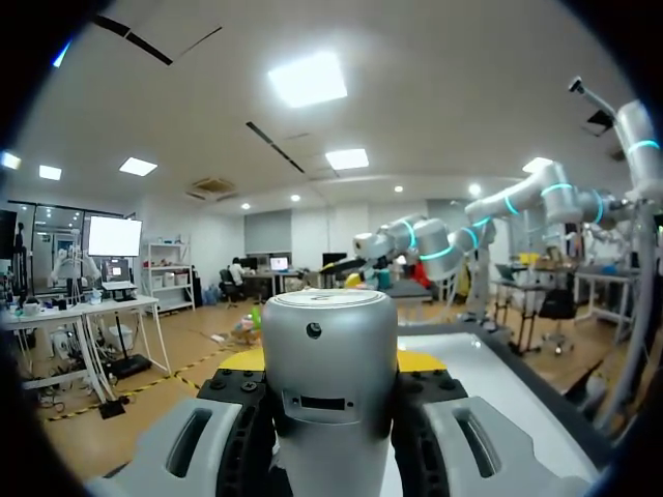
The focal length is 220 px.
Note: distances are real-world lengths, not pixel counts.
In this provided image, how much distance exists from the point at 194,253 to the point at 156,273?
115.4cm

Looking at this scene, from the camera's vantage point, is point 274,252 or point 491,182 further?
point 274,252

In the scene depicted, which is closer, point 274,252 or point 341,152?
point 341,152

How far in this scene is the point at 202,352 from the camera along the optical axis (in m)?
2.031

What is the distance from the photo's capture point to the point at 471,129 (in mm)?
2126

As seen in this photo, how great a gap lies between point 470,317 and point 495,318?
413 millimetres

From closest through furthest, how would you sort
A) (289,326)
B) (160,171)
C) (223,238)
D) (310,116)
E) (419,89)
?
(289,326) → (419,89) → (310,116) → (160,171) → (223,238)

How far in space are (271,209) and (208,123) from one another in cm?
352.4

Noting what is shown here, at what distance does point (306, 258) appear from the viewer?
531.3cm

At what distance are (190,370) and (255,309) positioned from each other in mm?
1277

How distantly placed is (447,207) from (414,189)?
114.9cm

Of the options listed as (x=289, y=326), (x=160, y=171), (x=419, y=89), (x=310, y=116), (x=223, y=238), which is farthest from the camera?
(x=223, y=238)

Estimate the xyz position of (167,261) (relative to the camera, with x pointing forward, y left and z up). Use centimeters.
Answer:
(373.8, 367.7, -12.2)

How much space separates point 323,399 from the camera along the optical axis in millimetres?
64

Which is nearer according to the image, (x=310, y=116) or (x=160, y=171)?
(x=310, y=116)

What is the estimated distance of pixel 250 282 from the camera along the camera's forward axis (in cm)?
538.9

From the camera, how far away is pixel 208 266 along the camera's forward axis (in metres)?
4.796

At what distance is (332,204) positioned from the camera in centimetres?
531.3

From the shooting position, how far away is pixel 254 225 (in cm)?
543.1

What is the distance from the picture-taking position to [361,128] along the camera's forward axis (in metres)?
2.437

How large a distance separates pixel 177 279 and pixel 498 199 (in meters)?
5.171

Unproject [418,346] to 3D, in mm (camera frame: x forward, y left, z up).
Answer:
(599, -249, -277)

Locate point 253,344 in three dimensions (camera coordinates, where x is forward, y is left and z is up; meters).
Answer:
(2.465, 1.047, -1.113)
